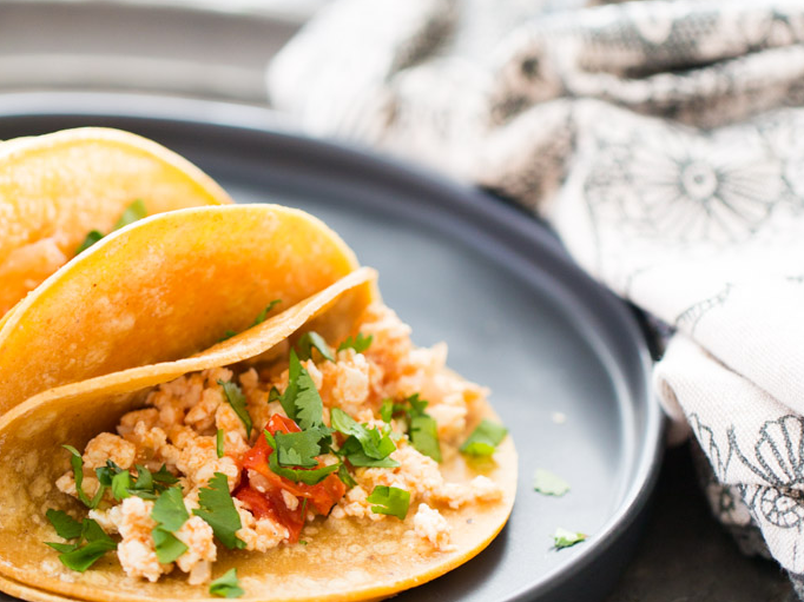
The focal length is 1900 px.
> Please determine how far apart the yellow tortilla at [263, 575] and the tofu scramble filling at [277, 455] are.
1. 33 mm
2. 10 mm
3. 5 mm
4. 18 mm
1. 33 mm
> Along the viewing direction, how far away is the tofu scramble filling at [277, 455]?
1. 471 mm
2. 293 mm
1. 471 mm
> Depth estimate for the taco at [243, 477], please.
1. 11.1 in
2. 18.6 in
2. 18.6 in
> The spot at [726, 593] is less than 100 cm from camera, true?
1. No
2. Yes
2. Yes
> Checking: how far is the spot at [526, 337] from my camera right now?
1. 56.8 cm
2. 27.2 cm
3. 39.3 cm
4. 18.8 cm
1. 56.8 cm
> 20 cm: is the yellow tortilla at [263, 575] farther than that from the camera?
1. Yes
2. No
1. Yes
